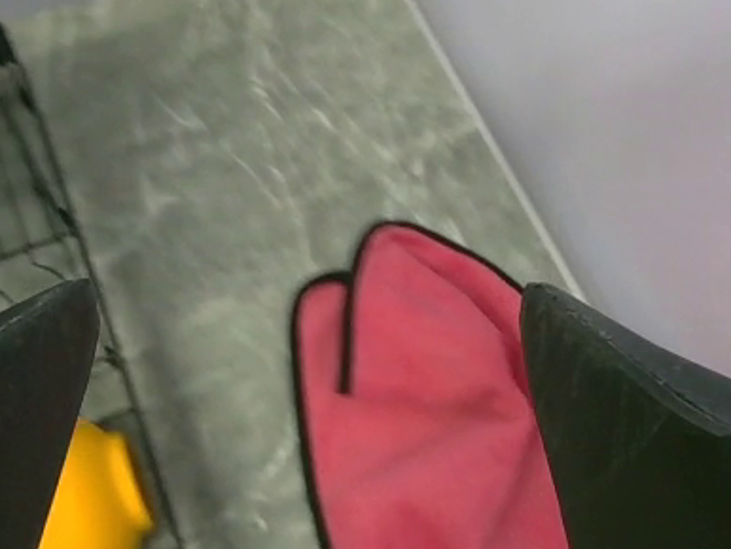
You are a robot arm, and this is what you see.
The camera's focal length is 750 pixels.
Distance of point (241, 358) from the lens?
49.6 centimeters
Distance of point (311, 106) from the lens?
56.6 centimeters
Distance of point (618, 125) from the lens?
47.3 centimeters
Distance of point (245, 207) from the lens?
53.2 centimeters
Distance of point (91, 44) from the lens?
56.1 centimeters
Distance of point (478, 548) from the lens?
44.5 centimeters
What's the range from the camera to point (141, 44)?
56.6 centimeters
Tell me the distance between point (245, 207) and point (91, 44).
18.6 centimeters
